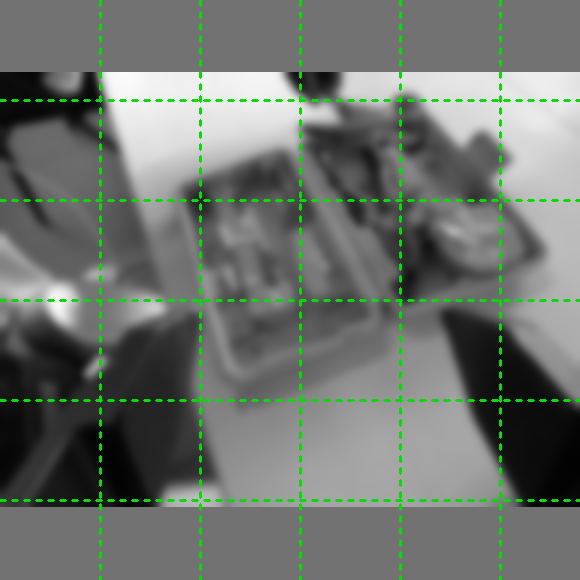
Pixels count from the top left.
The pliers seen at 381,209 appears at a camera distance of 12 in.
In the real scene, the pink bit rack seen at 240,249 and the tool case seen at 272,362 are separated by 4 in, point to point.
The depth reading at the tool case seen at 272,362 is 9 in.
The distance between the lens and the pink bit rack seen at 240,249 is 11 in.
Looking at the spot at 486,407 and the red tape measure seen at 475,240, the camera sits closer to the spot at 486,407.
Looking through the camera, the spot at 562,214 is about 11 in away.
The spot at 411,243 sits 11 in from the camera.
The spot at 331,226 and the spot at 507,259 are 5 in apart.
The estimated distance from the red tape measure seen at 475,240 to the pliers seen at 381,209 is 3 in.
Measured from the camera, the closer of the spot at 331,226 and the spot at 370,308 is the spot at 370,308.
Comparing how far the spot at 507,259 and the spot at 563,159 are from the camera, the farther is the spot at 563,159.
